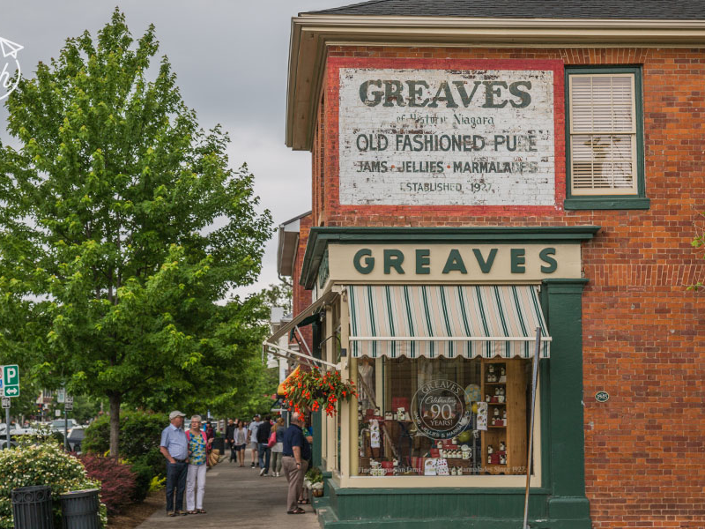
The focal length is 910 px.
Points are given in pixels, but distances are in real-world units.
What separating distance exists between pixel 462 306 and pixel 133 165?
934cm

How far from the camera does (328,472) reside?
1639 centimetres

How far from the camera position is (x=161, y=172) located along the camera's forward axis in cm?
1938

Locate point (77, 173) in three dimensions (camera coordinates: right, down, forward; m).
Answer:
(-5.71, -1.90, 18.96)

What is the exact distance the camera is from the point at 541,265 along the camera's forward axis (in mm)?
13003

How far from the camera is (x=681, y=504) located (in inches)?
501

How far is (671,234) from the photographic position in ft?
43.1

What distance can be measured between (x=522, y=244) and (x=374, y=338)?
8.63 ft

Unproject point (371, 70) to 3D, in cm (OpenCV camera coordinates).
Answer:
(27, -279, 1319)

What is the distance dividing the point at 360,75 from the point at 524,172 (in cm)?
274

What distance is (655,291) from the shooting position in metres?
13.1

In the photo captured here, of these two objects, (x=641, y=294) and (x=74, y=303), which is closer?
(x=641, y=294)

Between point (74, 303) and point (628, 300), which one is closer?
point (628, 300)

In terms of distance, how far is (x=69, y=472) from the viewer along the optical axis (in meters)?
11.9

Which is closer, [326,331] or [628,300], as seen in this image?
[628,300]

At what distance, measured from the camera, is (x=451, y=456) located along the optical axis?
42.3 ft

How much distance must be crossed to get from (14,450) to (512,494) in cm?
669

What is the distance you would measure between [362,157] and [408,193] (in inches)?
32.8

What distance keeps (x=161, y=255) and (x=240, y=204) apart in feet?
6.98

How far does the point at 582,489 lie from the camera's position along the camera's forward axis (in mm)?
12662

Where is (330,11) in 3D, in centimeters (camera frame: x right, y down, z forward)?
(-31, -363, 1312)
